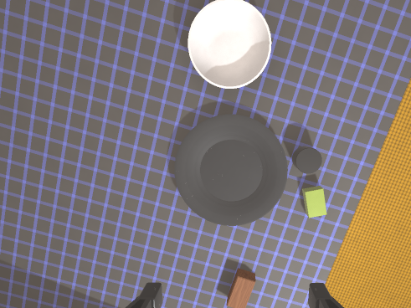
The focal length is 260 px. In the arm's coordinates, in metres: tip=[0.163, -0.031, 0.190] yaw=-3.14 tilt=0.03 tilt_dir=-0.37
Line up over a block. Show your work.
Block: at (314, 201)
Spot straight below the gripper: (241, 186)
Gap right in the image ~ 0.121 m
Gap up in the image ~ -0.018 m
Image right, in the arm's axes = (cos(yaw), sin(yaw)) = (cos(-3.14), sin(-3.14)) = (-1.000, -0.002)
Image up, in the arm's axes = (-sin(yaw), cos(yaw)) = (0.002, -1.000)
Move = gap right * image right + gap up * image up = 0.121 * (-1.000, -0.002) + (-0.018) * (0.002, -1.000) = (-0.121, 0.018) m
Goal = tip + move = (0.163, -0.031) + (-0.121, 0.018) = (0.042, -0.013) m
Distance to move = sqrt((-0.121)**2 + 0.018**2) = 0.122 m
Lined up before the move (within 0.02 m)? 0.122 >= 0.02, so no
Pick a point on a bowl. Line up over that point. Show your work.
Bowl: at (229, 43)
Spot straight below the gripper: (241, 186)
Gap right in the image ~ -0.021 m
Gap up in the image ~ 0.224 m
Image right, in the arm's axes = (cos(yaw), sin(yaw)) = (cos(-3.14), sin(-3.14)) = (-1.000, -0.002)
Image up, in the arm's axes = (-sin(yaw), cos(yaw)) = (0.002, -1.000)
Move = gap right * image right + gap up * image up = -0.021 * (-1.000, -0.002) + 0.224 * (0.002, -1.000) = (0.021, -0.224) m
Goal = tip + move = (0.163, -0.031) + (0.021, -0.224) = (0.184, -0.255) m
Distance to move = sqrt(0.021**2 + (-0.224)**2) = 0.225 m
Lined up before the move (within 0.02 m)? 0.225 >= 0.02, so no
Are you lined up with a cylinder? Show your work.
Cylinder: at (306, 159)
Spot straight below the gripper: (241, 186)
Gap right in the image ~ 0.101 m
Gap up in the image ~ 0.052 m
Image right, in the arm's axes = (cos(yaw), sin(yaw)) = (cos(-3.14), sin(-3.14)) = (-1.000, -0.002)
Image up, in the arm's axes = (-sin(yaw), cos(yaw)) = (0.002, -1.000)
Move = gap right * image right + gap up * image up = 0.101 * (-1.000, -0.002) + 0.052 * (0.002, -1.000) = (-0.101, -0.052) m
Goal = tip + move = (0.163, -0.031) + (-0.101, -0.052) = (0.062, -0.083) m
Distance to move = sqrt((-0.101)**2 + (-0.052)**2) = 0.114 m
Lined up (within 0.02 m)? 0.114 >= 0.02, so no
